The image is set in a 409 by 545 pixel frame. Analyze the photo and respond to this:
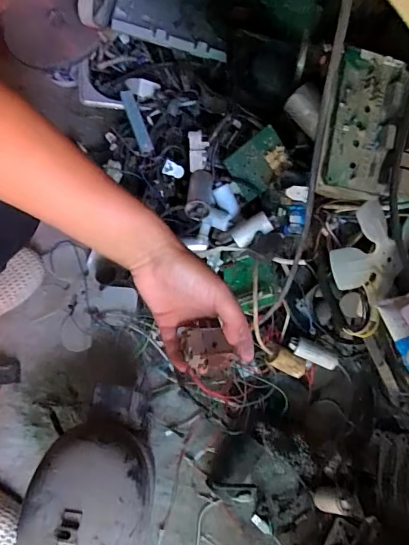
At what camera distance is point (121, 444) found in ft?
1.68

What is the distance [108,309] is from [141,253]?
34.4 cm

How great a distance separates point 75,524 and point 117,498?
50 millimetres

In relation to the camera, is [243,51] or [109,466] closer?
[109,466]

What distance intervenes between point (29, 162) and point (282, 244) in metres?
0.36

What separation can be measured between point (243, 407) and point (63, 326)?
31.6 cm

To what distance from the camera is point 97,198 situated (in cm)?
35.2

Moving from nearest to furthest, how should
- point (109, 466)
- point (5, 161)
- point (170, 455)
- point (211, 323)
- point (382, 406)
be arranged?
1. point (5, 161)
2. point (211, 323)
3. point (109, 466)
4. point (382, 406)
5. point (170, 455)

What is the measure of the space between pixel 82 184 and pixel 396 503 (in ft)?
1.57

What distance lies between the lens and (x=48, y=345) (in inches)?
27.10

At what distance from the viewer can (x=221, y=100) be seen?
618mm

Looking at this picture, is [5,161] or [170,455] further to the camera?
[170,455]

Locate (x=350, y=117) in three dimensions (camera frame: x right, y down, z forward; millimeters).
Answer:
(171, -181, 476)

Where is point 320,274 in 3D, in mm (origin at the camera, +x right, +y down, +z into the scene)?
(164, 3, 580)

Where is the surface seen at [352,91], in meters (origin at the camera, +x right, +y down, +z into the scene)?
(0.173, -0.211, 0.474)

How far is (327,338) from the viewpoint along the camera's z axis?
0.63 meters

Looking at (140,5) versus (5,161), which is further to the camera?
(140,5)

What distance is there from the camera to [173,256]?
0.36 metres

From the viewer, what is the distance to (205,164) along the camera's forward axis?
0.62 meters

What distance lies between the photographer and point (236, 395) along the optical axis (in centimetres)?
64.1

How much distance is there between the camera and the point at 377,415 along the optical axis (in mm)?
586

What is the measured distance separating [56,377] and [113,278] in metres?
0.19

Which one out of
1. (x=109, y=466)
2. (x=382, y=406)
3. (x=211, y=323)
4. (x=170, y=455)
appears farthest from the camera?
(x=170, y=455)
